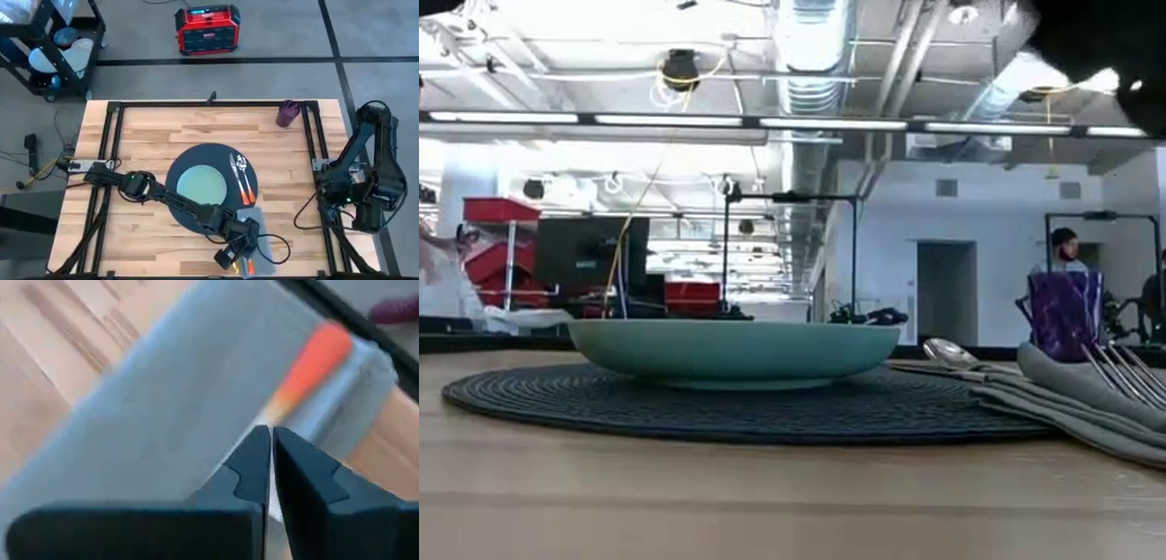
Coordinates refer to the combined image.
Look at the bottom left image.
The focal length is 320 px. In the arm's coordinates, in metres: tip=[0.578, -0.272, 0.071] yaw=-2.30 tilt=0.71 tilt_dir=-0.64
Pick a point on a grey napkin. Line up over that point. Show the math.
Grey napkin: at (175, 404)
Where the gripper would land: (275, 462)
Offset right in the image ≈ -0.053 m
Offset up in the image ≈ 0.031 m
Image right, in the arm's axes = (cos(yaw), sin(yaw)) = (cos(-2.30), sin(-2.30)) = (-0.666, -0.746)
Image up, in the arm's axes = (-sin(yaw), cos(yaw)) = (0.746, -0.666)
Move = offset right × image right + offset up × image up = -0.053 × (-0.666, -0.746) + 0.031 × (0.746, -0.666) = (0.058, 0.019) m
Target = tip + move = (0.578, -0.272) + (0.058, 0.019) = (0.636, -0.253) m
Length of the move = √(0.058² + 0.019²) = 0.061 m
Lined up already (within 0.02 m)? 0.061 ≥ 0.02, so no
